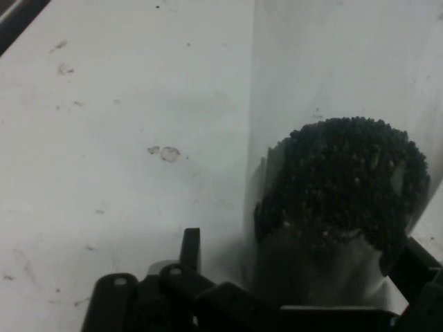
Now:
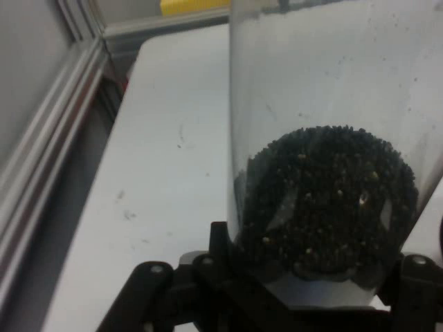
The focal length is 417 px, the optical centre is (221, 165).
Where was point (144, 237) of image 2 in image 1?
[78, 100]
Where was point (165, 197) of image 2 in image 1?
[123, 60]
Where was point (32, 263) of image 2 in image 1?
out of view
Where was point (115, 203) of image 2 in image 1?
[51, 53]
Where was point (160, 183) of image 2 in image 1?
[121, 43]
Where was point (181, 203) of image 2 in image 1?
[142, 71]
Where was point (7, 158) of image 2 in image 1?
out of view
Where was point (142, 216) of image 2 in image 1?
[84, 75]
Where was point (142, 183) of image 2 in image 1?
[95, 38]
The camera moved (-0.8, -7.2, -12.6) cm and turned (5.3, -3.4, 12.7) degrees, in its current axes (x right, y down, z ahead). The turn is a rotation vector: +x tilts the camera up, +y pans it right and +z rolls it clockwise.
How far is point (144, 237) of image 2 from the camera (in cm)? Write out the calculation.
Same point in image 1: (78, 100)
Lens distortion: small
Corrected for the turn = (78, 100) rotated by (-5.3, 3.4, -12.7) degrees = (100, 169)
Shift in y = 169 − 237 = -68 px
Pixels from centre = 169 − 165 = 4 px
Depth = (focal length × move down − pixels from centre × move ahead) / shift = (417 × (-7.2) − 4 × (-12.6)) / (-68) = (-3002.4 − (-50.4)) / (-68) = -2952 / (-68) = 43.4 cm
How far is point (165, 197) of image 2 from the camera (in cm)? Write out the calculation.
Same point in image 1: (123, 60)
Lens distortion: small
Corrected for the turn = (123, 60) rotated by (-5.3, 3.4, -12.7) degrees = (134, 122)
Shift in y = 122 − 197 = -75 px
Pixels from centre = 122 − 165 = -43 px
Depth = (focal length × move down − pixels from centre × move ahead) / shift = (417 × (-7.2) − (-43) × (-12.6)) / (-75) = (-3002.4 − 541.8) / (-75) = -3544.2 / (-75) = 47.3 cm
